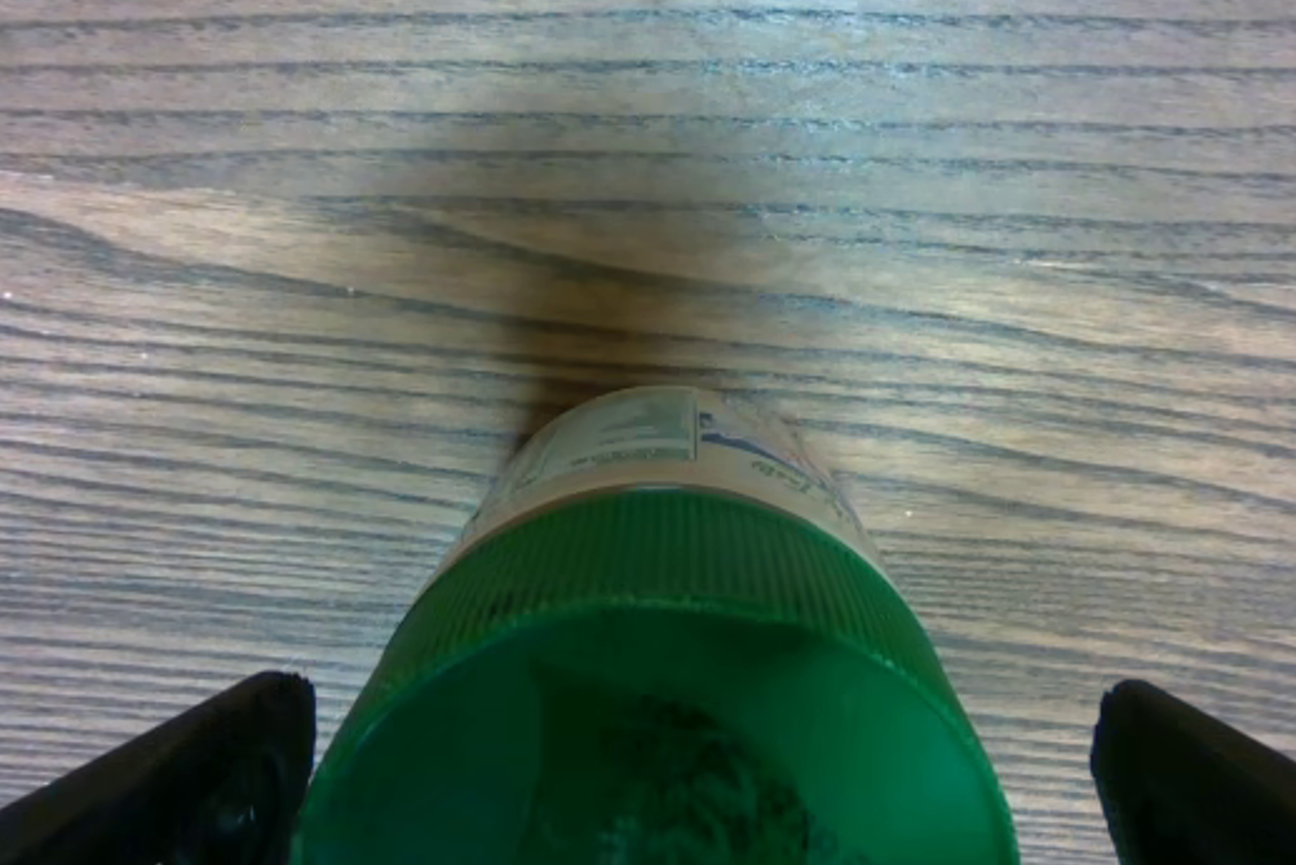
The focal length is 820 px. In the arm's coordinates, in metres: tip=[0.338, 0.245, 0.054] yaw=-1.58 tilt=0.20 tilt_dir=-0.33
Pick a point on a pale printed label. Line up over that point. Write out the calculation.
Pale printed label: at (653, 437)
Spot straight below the gripper: (690, 532)
Error right in the picture ≈ -0.006 m
Error up in the picture ≈ 0.027 m
Picture right, in the arm's axes = (cos(yaw), sin(yaw)) = (cos(-1.58), sin(-1.58)) = (-0.009, -1.000)
Picture up, in the arm's axes = (-sin(yaw), cos(yaw)) = (1.000, -0.009)
Move = error right · picture right + error up · picture up = -0.006 · (-0.009, -1.000) + 0.027 · (1.000, -0.009) = (0.027, 0.006) m
Target = tip + move = (0.338, 0.245) + (0.027, 0.006) = (0.365, 0.251) m
Length of the move = √(0.027² + 0.006²) = 0.028 m
Lined up before the move (within 0.02 m)? 0.028 ≥ 0.02, so no
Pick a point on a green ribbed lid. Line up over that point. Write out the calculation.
Green ribbed lid: at (658, 703)
Spot straight below the gripper: (690, 532)
Error right in the picture ≈ -0.006 m
Error up in the picture ≈ 0.016 m (measured parallel to the ground, though from here the point appears below the landing spot)
Picture right, in the arm's axes = (cos(yaw), sin(yaw)) = (cos(-1.58), sin(-1.58)) = (-0.009, -1.000)
Picture up, in the arm's axes = (-sin(yaw), cos(yaw)) = (1.000, -0.009)
Move = error right · picture right + error up · picture up = -0.006 · (-0.009, -1.000) + 0.016 · (1.000, -0.009) = (0.016, 0.006) m
Target = tip + move = (0.338, 0.245) + (0.016, 0.006) = (0.354, 0.251) m
Length of the move = √(0.016² + 0.006²) = 0.017 m
Lined up before the move (within 0.02 m)? 0.017 < 0.02, so yes
